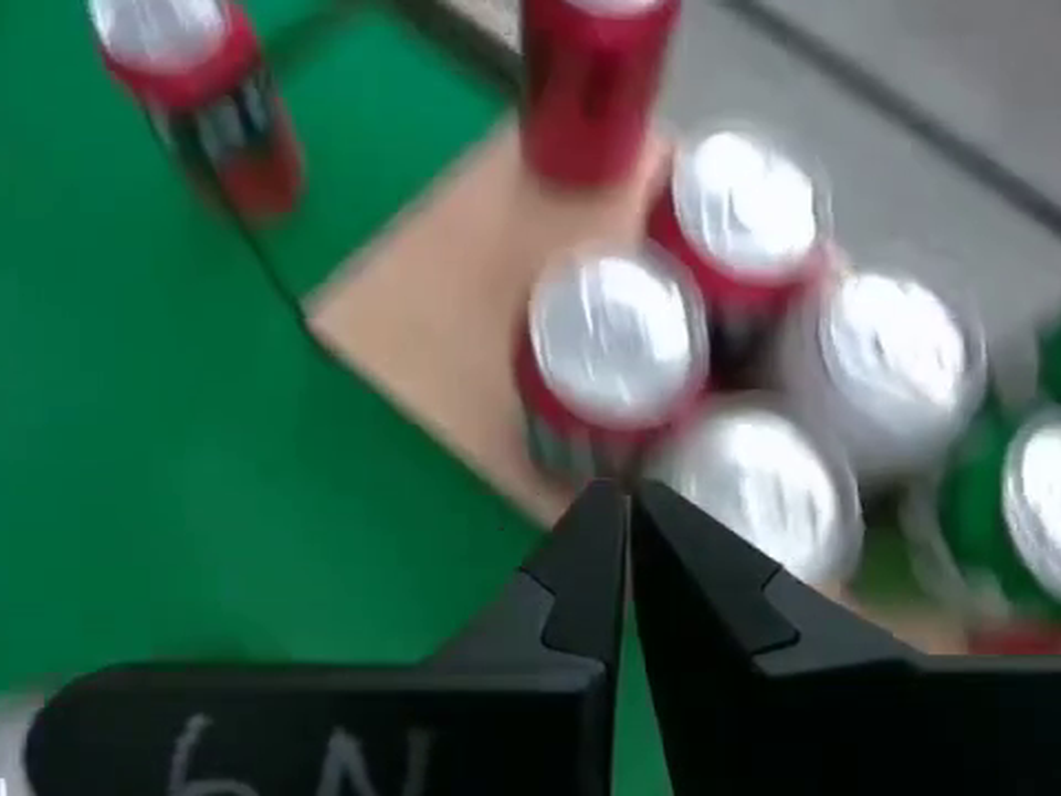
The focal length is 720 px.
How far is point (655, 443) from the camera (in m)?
0.223
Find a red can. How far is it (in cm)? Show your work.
Position in the image: (180, 45)
Edges: (150, 121), (267, 74)
Size in pixels = √((267 - 150)² + (121 - 74)²) = 126 px
Actual size ≈ 5.5 cm
Depth = focal length · actual size / size in pixels = 720 · 5.5 / 126 = 31.4 cm
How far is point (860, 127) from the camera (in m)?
1.513
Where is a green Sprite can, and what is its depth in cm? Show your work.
Position in the image: (1044, 522)
Edges: (1044, 410), (1044, 620)
Size in pixels = 620 - 410 = 210 px
Actual size ≈ 6.3 cm
Depth = focal length · actual size / size in pixels = 720 · 6.3 / 210 = 21.6 cm
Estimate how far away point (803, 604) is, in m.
0.067
